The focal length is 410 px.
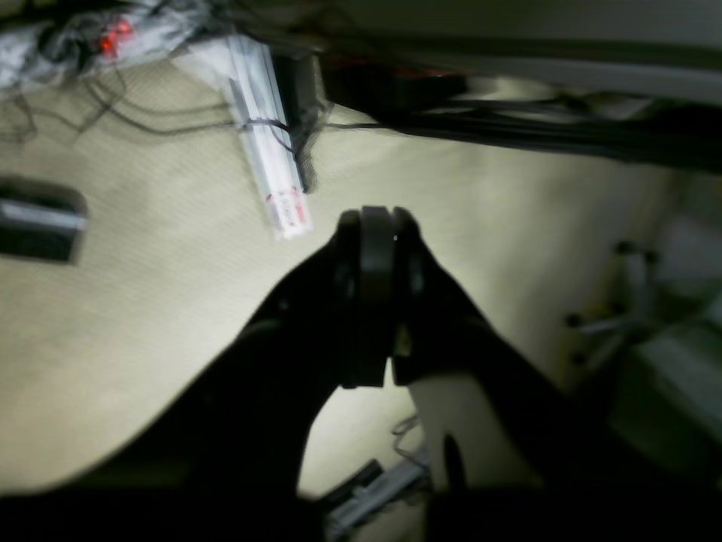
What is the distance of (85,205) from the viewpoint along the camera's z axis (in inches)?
24.38

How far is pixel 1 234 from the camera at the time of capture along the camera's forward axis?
0.576m

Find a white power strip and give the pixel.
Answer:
(273,161)

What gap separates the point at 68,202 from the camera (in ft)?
1.983

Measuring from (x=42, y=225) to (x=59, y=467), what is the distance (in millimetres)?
484

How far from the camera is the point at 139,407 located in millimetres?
816

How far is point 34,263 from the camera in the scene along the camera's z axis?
0.616 metres

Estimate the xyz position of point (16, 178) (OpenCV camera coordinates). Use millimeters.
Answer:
(-470, -127, 565)

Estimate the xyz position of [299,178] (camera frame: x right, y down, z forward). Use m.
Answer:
(-0.113, -0.171, 0.764)

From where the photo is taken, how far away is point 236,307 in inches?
32.42

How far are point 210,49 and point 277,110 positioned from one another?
0.419 ft

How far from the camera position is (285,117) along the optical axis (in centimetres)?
69.6

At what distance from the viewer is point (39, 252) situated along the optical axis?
60.9 centimetres
